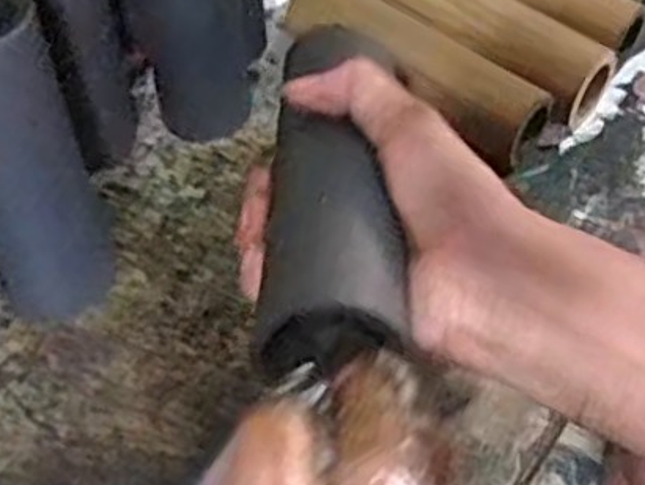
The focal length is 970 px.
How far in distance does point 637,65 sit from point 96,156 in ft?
1.18

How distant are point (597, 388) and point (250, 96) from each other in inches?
14.00

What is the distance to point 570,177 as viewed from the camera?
23.16 inches

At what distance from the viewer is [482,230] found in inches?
13.60

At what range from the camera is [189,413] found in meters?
0.51

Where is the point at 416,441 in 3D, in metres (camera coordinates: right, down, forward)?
(0.027, 0.056, 0.285)

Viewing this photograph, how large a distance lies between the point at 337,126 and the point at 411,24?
250mm

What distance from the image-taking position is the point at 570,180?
58.8 cm

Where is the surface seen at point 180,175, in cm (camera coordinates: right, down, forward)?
(-8.2, -4.1, 59.6)

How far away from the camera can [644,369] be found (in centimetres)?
33.4

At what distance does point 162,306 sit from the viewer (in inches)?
21.46

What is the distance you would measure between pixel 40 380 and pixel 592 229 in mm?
308

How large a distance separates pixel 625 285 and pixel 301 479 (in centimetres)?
13.2

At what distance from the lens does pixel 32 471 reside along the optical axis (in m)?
0.49

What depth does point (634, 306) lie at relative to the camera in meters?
0.33

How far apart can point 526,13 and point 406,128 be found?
0.906 feet

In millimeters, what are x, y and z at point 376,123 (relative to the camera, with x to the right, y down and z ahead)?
(21, -45, 369)

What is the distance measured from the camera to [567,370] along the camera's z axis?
341 mm
